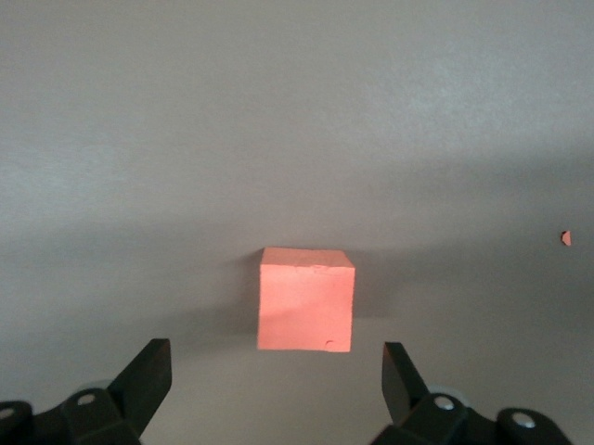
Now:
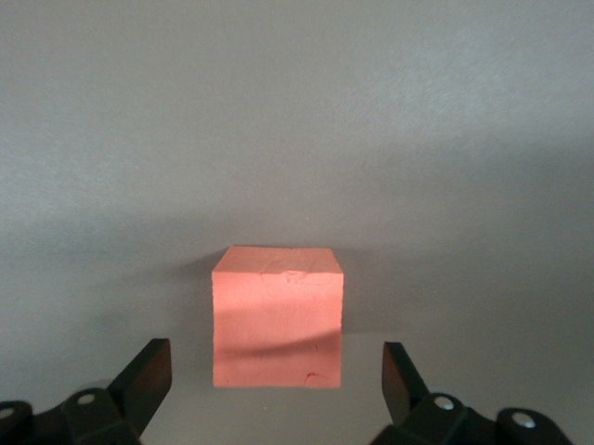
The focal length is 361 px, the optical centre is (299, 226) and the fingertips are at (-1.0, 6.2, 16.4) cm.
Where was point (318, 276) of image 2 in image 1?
[337, 269]
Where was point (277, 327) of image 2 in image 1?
[306, 306]
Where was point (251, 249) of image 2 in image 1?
[282, 250]
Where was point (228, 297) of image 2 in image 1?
[272, 283]
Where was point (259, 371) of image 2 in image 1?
[291, 338]
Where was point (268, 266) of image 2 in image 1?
[299, 261]
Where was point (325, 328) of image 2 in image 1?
[340, 308]
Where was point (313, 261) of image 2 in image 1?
[331, 259]
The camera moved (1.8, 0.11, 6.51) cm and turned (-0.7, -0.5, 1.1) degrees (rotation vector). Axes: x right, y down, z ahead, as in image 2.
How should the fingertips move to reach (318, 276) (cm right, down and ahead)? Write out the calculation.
In image 1: (337, 269)
Lens distortion: small
Corrected for the turn = (337, 269) rotated by (0.7, 0.5, -1.1) degrees = (341, 264)
Disparity in x = 341 - 318 = 23 px
Pixels from centre = 341 - 299 = 42 px
Depth = (focal length · move right - pixels from centre · move ahead) / disparity = (361 · 1.8 - 42 · 6.51) / 23 = (649.8 - 273.42) / 23 = 376.38 / 23 = 16.4 cm
Right of the camera = (x - centre x) · depth / focal length = (318 - 299) · 16.4 / 361 = 0.9 cm
Down from the camera = (y - centre y) · depth / focal length = (276 - 226) · 16.4 / 361 = 2.3 cm
Offset = (right, down, depth) - fingertips = (0.9, 2.3, 16.4) - (-1.0, 6.2, 16.4) = (1.9, -3.9, 0.0) cm
Would closing now pinch that exact spot? no
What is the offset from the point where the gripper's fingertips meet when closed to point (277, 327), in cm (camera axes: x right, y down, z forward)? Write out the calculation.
In image 1: (306, 306)
Lens distortion: small
Corrected for the turn = (306, 306) rotated by (0.7, 0.5, -1.1) degrees = (311, 301)
Disparity in x = 311 - 277 = 34 px
Pixels from centre = 311 - 299 = 12 px
Depth = (focal length · move right - pixels from centre · move ahead) / disparity = (361 · 1.8 - 12 · 6.51) / 34 = (649.8 - 78.12) / 34 = 571.68 / 34 = 16.8 cm
Right of the camera = (x - centre x) · depth / focal length = (277 - 299) · 16.8 / 361 = -1.0 cm
Down from the camera = (y - centre y) · depth / focal length = (327 - 226) · 16.8 / 361 = 4.7 cm
Offset = (right, down, depth) - fingertips = (-1.0, 4.7, 16.8) - (-1.0, 6.2, 16.4) = (0.0, -1.5, 0.4) cm
Would closing now pinch that exact spot? maybe
